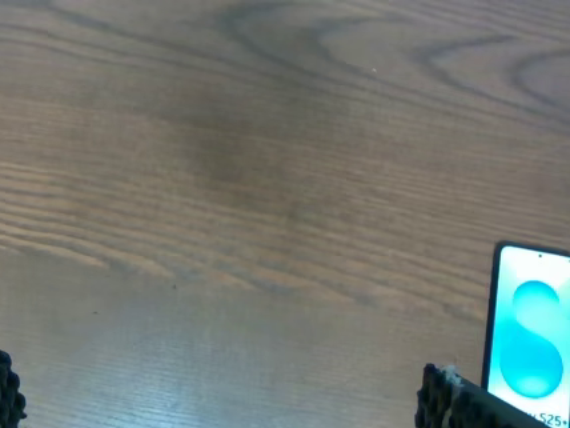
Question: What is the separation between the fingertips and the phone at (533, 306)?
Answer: 39.8 centimetres

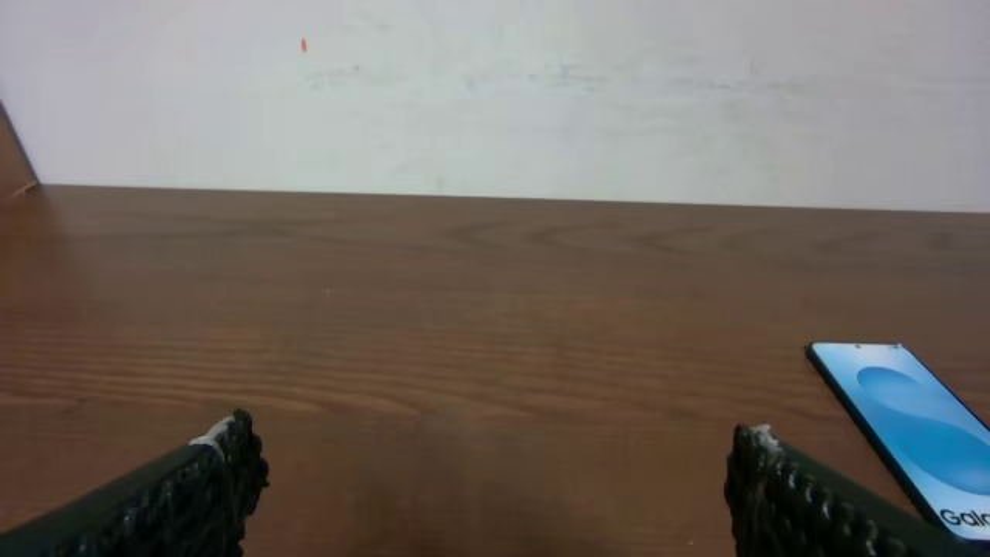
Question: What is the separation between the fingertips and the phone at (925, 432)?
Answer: 34.5 centimetres

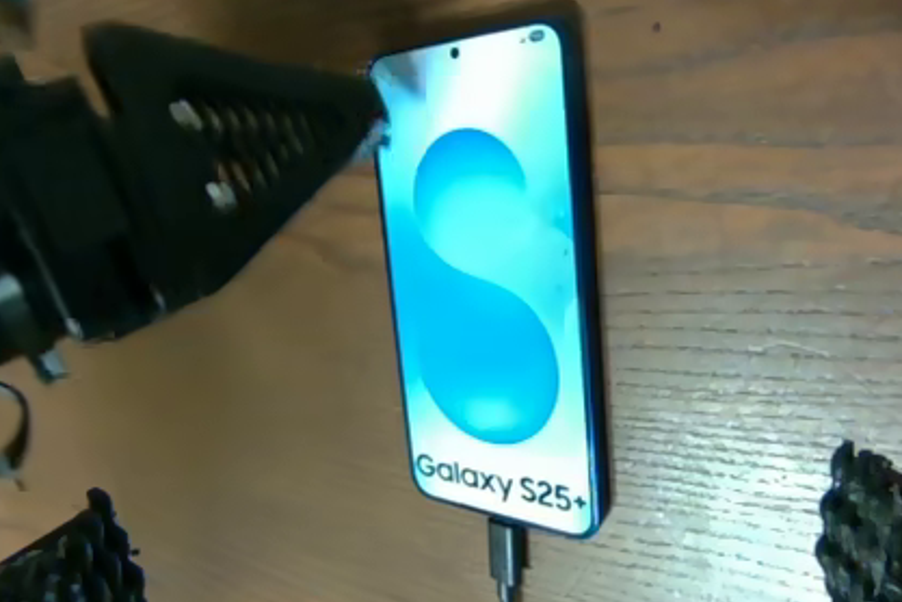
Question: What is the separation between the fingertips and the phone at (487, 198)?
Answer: 13.6 centimetres

